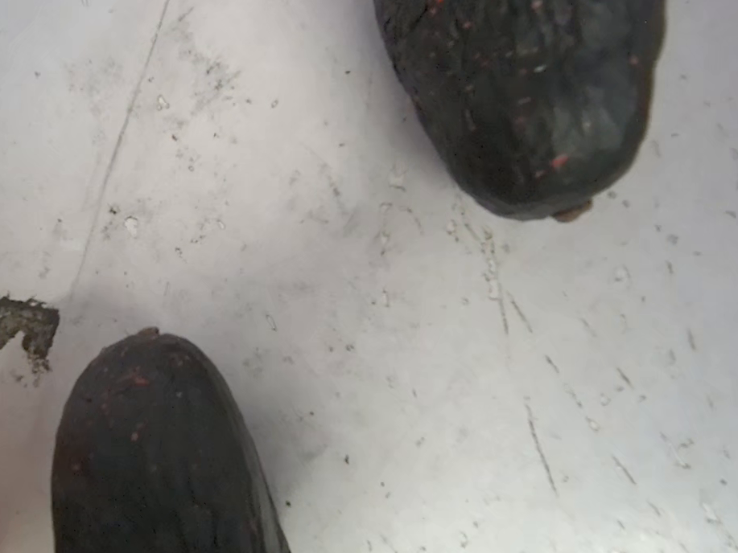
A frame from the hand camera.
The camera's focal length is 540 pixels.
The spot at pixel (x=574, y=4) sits 11.4 cm from the camera.
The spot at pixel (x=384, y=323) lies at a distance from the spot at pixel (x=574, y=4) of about 7.5 cm.
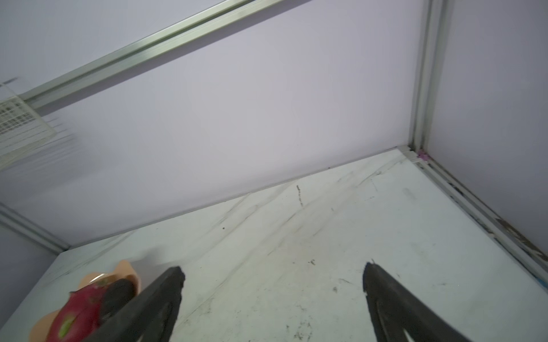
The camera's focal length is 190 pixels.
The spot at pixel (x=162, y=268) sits 47.9 cm from the camera.
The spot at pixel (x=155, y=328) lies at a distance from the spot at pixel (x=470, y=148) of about 57.5 cm.
